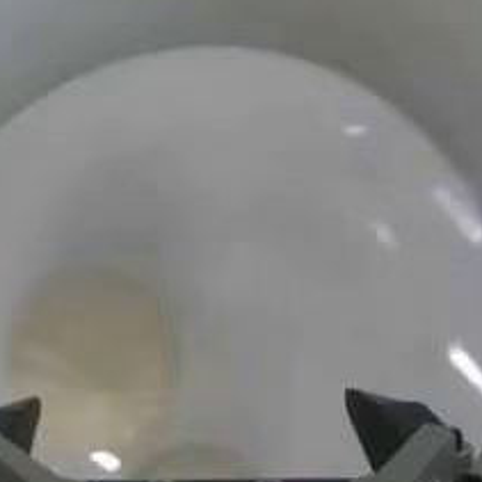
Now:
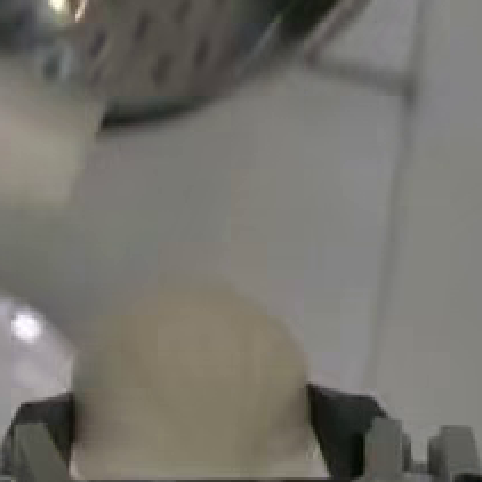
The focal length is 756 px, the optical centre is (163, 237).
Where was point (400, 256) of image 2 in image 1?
out of view
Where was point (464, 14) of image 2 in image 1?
out of view
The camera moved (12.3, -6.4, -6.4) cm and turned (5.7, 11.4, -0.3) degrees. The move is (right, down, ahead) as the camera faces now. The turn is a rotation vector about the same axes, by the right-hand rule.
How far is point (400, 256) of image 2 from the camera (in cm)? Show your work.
In image 1: out of view, so can't triangulate
Estimated depth ≈ 58.5 cm
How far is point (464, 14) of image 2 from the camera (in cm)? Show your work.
In image 1: out of view, so can't triangulate
Estimated depth ≈ 61.4 cm
